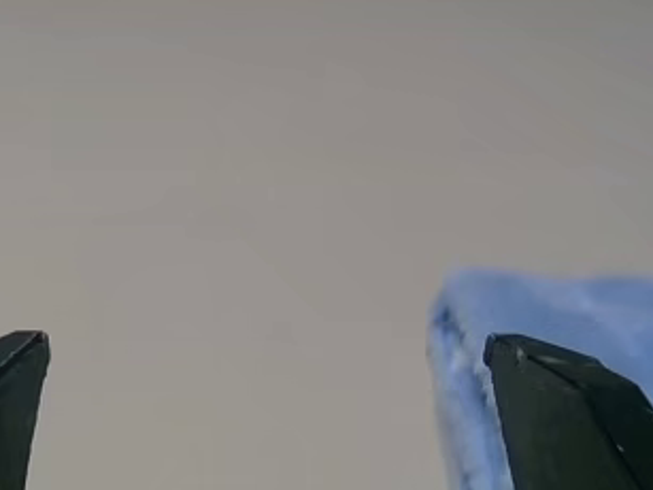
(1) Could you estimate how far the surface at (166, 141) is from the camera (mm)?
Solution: 451 mm
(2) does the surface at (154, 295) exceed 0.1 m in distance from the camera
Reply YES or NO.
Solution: YES
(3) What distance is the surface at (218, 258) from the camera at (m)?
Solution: 0.342 m
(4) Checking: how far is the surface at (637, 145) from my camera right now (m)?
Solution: 0.460 m
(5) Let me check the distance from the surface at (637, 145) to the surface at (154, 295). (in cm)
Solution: 27.2 cm
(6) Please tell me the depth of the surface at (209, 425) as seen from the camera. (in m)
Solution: 0.251 m
